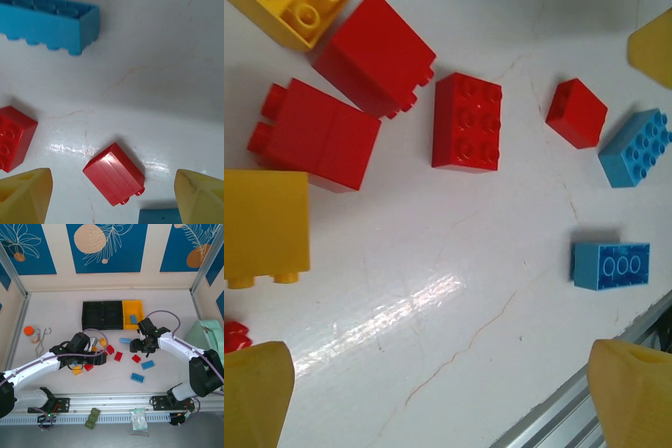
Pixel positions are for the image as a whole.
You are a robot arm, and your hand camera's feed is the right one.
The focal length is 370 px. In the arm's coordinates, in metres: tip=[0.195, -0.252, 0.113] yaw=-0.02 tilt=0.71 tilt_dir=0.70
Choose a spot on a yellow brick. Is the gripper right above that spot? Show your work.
Yellow brick: pixel (260, 227)
Spot straight below the gripper: (329, 295)
Gap right in the picture: about -0.034 m
Gap up in the picture: about 0.034 m
Picture right, in the arm's axes = (cos(yaw), sin(yaw)) = (cos(-0.02), sin(-0.02)) = (1.000, -0.020)
Picture up, in the arm's axes = (-sin(yaw), cos(yaw)) = (0.020, 1.000)
Move = gap right * picture right + gap up * picture up = -0.034 * (1.000, -0.020) + 0.034 * (0.020, 1.000) = (-0.033, 0.035) m
Target = tip + move = (0.195, -0.252) + (-0.033, 0.035) = (0.162, -0.217) m
Distance to move = sqrt((-0.033)^2 + 0.035^2) = 0.048 m
Lined up (within 0.02 m)? 0.048 >= 0.02, so no
